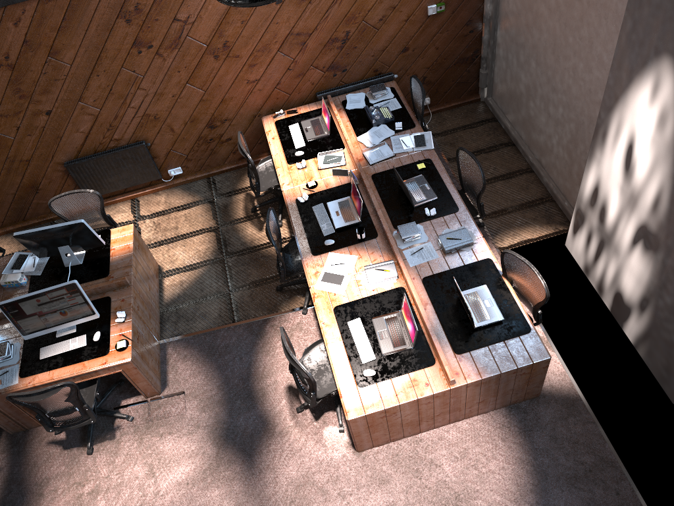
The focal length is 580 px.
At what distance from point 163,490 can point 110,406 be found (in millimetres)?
1103

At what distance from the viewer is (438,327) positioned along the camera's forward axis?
506 centimetres

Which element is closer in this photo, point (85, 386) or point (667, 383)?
point (667, 383)

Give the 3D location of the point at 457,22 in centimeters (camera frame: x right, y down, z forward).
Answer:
(146, -279, 708)

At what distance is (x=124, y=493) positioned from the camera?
5285 mm

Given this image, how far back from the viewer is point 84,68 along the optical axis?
250 inches

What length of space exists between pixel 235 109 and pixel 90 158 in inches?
73.4

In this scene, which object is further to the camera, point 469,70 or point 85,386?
point 469,70

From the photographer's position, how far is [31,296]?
17.1 feet

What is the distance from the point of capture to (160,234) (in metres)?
7.27

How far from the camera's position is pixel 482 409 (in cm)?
519

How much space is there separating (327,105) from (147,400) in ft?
13.1

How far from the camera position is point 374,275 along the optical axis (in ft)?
17.8

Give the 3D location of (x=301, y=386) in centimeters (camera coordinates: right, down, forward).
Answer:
(-32, 119, 522)

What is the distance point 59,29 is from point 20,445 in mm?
4185

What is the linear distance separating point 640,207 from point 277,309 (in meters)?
3.62

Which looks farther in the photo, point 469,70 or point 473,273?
point 469,70

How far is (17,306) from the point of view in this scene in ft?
17.2

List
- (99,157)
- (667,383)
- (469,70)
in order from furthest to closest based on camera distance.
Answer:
(469,70) > (99,157) > (667,383)

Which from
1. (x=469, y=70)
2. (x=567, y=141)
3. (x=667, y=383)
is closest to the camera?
(x=667, y=383)

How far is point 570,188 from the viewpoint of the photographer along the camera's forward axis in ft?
21.0

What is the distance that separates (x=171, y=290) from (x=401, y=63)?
394cm

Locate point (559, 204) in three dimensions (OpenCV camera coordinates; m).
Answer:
(2.53, -0.55, 6.64)
